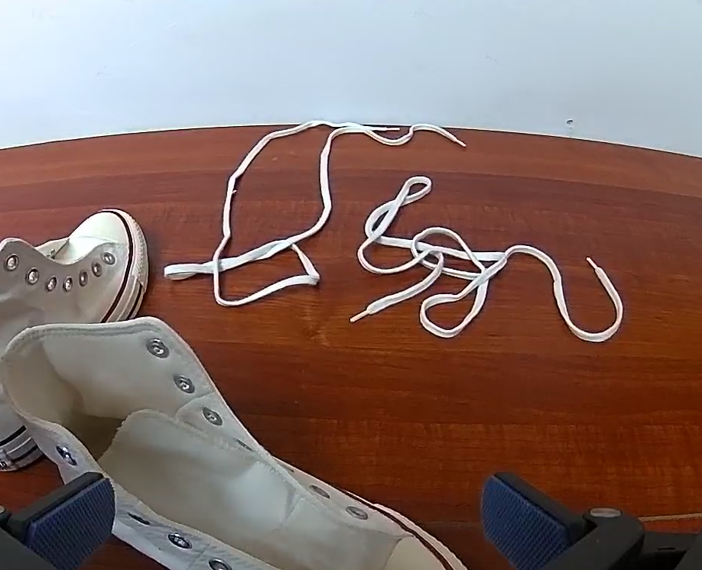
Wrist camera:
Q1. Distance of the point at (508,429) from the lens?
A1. 35.7cm

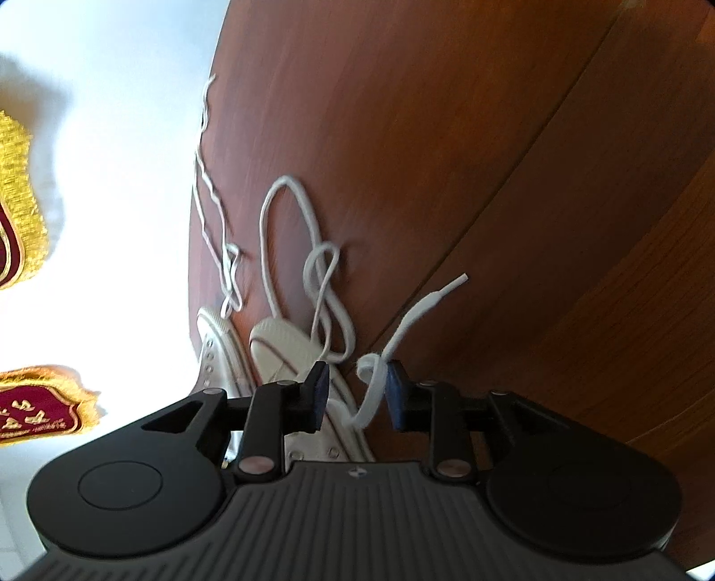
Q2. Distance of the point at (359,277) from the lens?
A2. 18.5cm

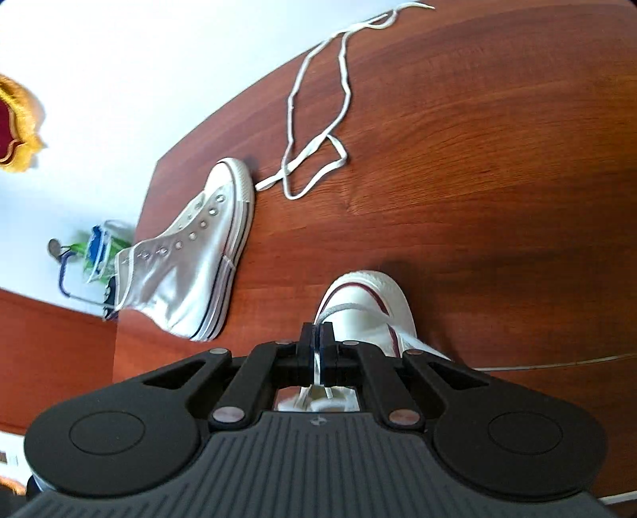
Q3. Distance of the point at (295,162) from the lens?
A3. 34.0cm

